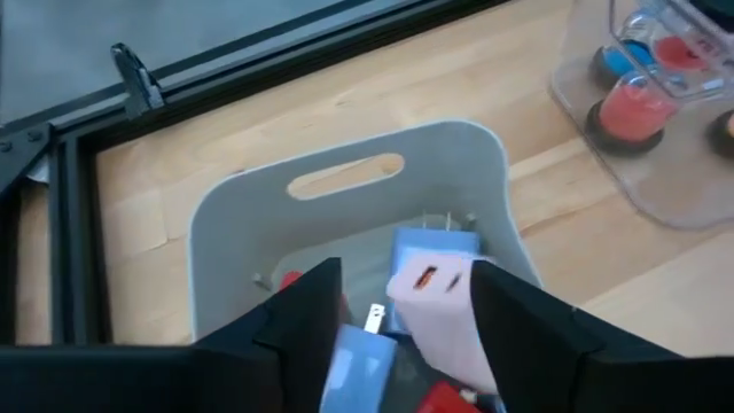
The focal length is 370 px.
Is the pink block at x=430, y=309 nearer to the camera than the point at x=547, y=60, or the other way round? The pink block at x=430, y=309
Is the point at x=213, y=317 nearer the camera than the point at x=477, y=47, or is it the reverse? The point at x=213, y=317
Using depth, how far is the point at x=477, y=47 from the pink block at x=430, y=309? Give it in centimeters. 23.9 centimeters
